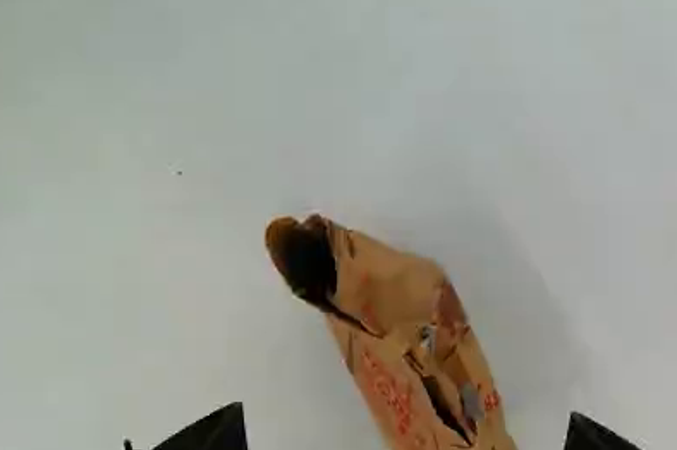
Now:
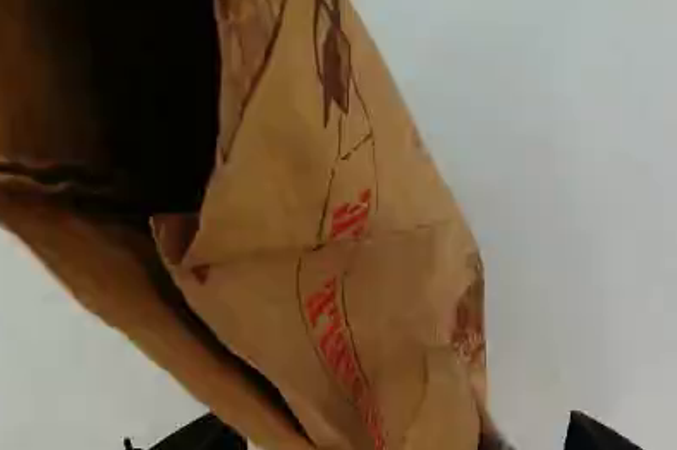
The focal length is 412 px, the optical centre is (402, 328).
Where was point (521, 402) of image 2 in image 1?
[515, 359]
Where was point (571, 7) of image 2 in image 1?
[457, 130]
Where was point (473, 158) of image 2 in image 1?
[432, 226]
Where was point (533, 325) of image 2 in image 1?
[504, 308]
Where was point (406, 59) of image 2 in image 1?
[378, 189]
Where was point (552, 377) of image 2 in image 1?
[529, 336]
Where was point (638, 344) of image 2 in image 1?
[577, 298]
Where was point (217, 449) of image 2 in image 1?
on the gripper
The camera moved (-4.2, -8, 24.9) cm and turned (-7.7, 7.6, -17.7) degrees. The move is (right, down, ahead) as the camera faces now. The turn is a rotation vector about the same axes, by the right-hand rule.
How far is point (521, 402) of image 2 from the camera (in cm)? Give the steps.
Same point in image 1: (515, 359)
Lens distortion: small
With the camera's turn undone = (515, 359) rotated by (7.7, -7.6, 17.7) degrees = (452, 328)
Disparity in y = 328 - 402 = -74 px
Pixels from centre = 328 - 328 = 0 px
Depth = (focal length × move down - pixels from centre × move ahead) / disparity = (412 × (-8) - 0 × 24.9) / (-74) = (-3296 - 0) / (-74) = -3296 / (-74) = 44.5 cm
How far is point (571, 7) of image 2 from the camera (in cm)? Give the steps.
Same point in image 1: (457, 130)
Lens distortion: small
With the camera's turn undone = (457, 130) rotated by (7.7, -7.6, 17.7) degrees = (474, 82)
Disparity in x = 474 - 571 = -97 px
Pixels from centre = 474 - 402 = 72 px
Depth = (focal length × move right - pixels from centre × move ahead) / disparity = (412 × (-4.2) - 72 × 24.9) / (-97) = (-1730.4 - 1792.8) / (-97) = -3523.2 / (-97) = 36.3 cm
